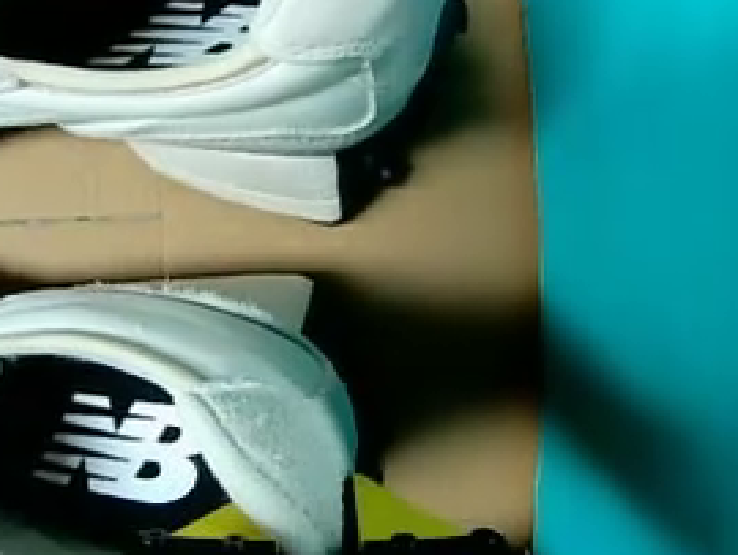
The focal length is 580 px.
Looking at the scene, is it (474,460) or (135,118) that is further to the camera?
(474,460)

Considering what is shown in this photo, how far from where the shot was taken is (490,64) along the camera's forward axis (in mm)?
202

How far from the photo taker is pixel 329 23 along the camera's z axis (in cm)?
9.7

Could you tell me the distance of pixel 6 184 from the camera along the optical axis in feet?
0.636

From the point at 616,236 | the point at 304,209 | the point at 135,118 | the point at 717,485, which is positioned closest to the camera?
the point at 717,485

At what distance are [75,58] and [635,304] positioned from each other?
17.5 cm

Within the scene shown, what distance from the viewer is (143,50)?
0.152 m

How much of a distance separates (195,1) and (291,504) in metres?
0.144

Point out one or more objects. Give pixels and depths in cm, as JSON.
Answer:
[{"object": "teal wall", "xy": [692, 143], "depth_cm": 10.7}]

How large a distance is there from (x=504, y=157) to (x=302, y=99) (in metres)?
0.105

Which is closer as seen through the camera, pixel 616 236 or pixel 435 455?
pixel 616 236

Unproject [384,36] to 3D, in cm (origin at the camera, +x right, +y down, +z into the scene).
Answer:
(0.4, -4.7, 10.6)

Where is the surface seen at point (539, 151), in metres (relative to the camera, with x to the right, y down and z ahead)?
(0.063, -0.045, 0.200)

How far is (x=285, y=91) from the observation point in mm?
115

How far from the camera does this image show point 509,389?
0.203 meters

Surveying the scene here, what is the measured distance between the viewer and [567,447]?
177mm

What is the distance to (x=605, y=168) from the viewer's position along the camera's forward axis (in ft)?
0.493
